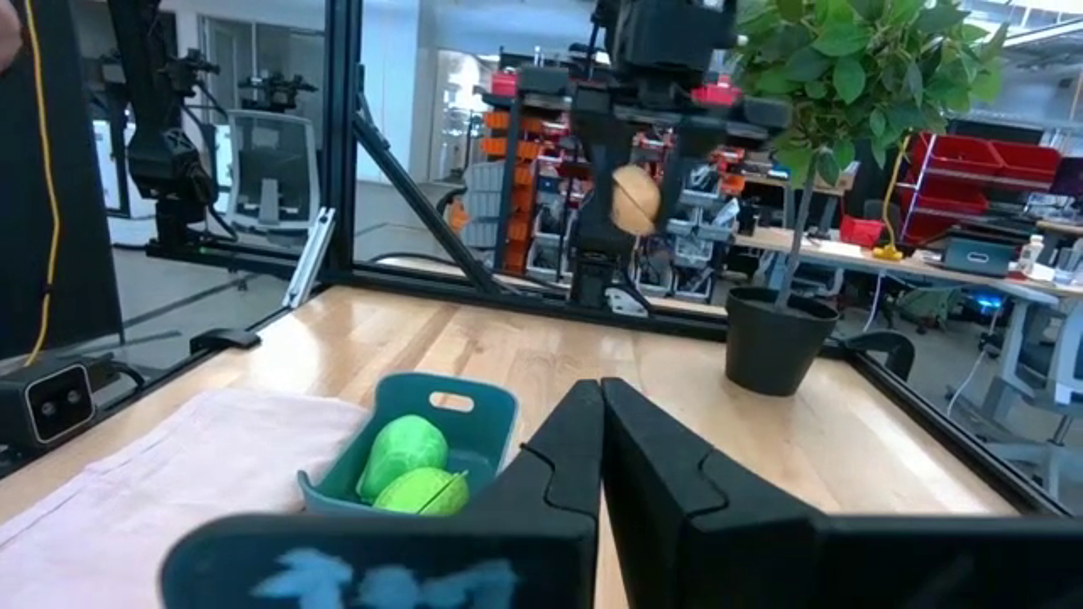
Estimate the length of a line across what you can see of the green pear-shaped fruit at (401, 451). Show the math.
True size ≈ 5.3 cm
Edge pixels: (363, 470), (440, 432)
Apparent size = √((440 - 363)² + (470 - 432)²) = 86 px
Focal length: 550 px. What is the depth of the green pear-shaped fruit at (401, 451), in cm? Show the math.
Distance = focal length · true size / apparent size = 550 · 5.3 / 86 = 33.9 cm
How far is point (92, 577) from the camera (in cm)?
25.7
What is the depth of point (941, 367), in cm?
307.1
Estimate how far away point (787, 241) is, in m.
2.283
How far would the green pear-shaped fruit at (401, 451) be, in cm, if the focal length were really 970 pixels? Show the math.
Distance = focal length · true size / apparent size = 970 · 5.3 / 86 = 59.8 cm
